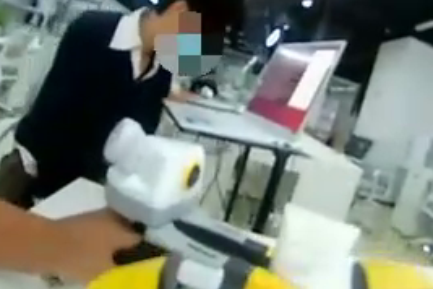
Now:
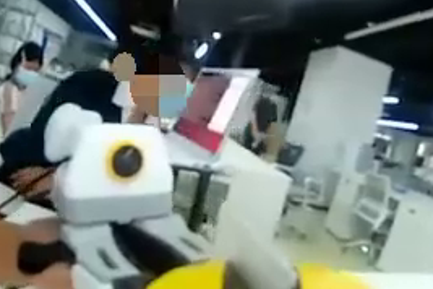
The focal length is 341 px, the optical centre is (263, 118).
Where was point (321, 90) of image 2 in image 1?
[391, 82]
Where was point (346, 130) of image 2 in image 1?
[415, 124]
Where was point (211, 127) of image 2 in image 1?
[292, 104]
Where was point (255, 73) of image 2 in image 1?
[342, 45]
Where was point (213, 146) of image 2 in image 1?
[293, 125]
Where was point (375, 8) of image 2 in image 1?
out of view
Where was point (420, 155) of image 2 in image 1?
out of view
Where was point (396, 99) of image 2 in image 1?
out of view
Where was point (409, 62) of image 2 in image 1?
out of view
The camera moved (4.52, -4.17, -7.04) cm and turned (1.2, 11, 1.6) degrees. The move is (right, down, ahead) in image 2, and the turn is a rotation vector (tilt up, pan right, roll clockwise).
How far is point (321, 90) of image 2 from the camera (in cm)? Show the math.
Match in image 1: (391, 82)
Lens distortion: too large to triangulate
Depth by eye ≈ 511.5 cm
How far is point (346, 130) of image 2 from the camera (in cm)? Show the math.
Match in image 1: (415, 124)
Lens distortion: too large to triangulate
Depth by eye ≈ 512.9 cm
